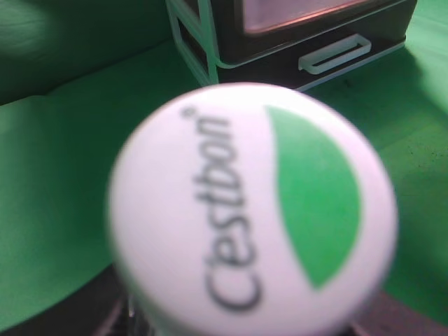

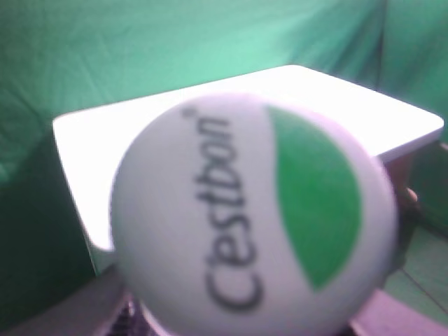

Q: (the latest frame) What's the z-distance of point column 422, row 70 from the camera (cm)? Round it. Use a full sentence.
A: The depth of point column 422, row 70 is 54cm.
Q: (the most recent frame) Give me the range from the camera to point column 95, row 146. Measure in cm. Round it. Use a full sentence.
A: The depth at point column 95, row 146 is 32cm.
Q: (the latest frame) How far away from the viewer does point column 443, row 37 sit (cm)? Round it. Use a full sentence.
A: Point column 443, row 37 lies at roughly 50cm from the camera.
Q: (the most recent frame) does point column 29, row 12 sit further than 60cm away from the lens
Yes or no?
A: no
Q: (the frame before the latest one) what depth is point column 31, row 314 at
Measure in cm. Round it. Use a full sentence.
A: Point column 31, row 314 is at a depth of 37cm.
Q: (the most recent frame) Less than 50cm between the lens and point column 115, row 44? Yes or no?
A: yes
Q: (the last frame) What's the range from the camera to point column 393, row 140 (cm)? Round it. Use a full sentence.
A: Relative to the camera, point column 393, row 140 sits at a depth of 31cm.
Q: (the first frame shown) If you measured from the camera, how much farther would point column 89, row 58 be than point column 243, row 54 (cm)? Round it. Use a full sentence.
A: The distance from the camera to point column 89, row 58 minus the distance to point column 243, row 54 comes out to 16cm.
